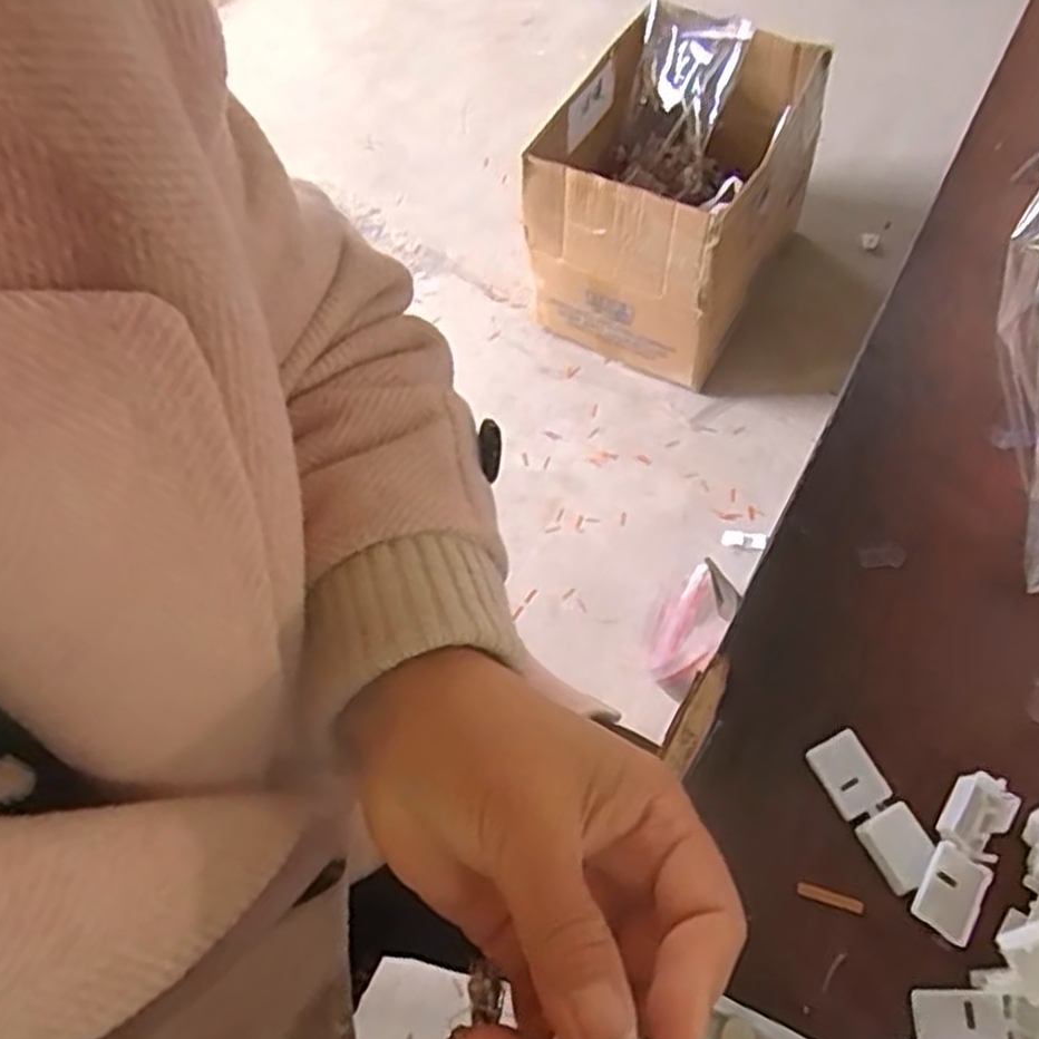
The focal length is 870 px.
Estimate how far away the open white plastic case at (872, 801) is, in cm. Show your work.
Edge pixels: (822, 741), (921, 883)
Physical size: about 6.1 cm
Size in the image = sqrt((921 - 822)^2 + (883 - 741)^2) = 173 px
Distance = focal length * physical size / size in the image = 870 * 6.1 / 173 = 30.7 cm
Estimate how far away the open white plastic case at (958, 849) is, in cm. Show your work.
Edge pixels: (991, 775), (936, 932)
Physical size: about 5.6 cm
Size in the image = sqrt((991 - 936)^2 + (932 - 775)^2) = 166 px
Distance = focal length * physical size / size in the image = 870 * 5.6 / 166 = 29.3 cm
